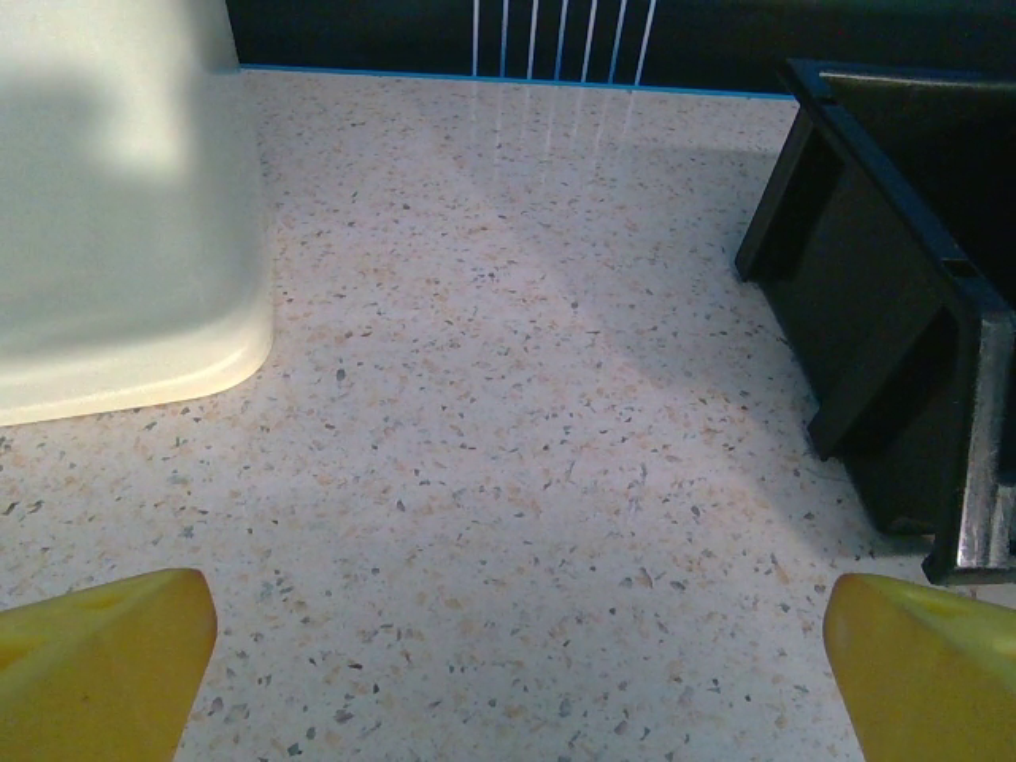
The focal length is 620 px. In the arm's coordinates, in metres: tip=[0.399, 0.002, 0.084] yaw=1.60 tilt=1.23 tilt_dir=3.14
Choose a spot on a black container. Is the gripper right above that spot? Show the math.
Black container: pixel (880, 245)
Spot straight below the gripper: (490, 733)
Gap right in the image ≈ 0.107 m
Gap up in the image ≈ 0.115 m
Image right, in the arm's axes = (cos(yaw), sin(yaw)) = (cos(1.60), sin(1.60)) = (-0.029, 1.000)
Image up, in the arm's axes = (-sin(yaw), cos(yaw)) = (-1.000, -0.029)
Move = gap right × image right + gap up × image up = 0.107 × (-0.029, 1.000) + 0.115 × (-1.000, -0.029) = (-0.118, 0.104) m
Target = tip + move = (0.399, 0.002) + (-0.118, 0.104) = (0.281, 0.106) m
Distance to move = √((-0.118)² + 0.104²) = 0.157 m
Lined up (within 0.02 m)? 0.157 ≥ 0.02, so no
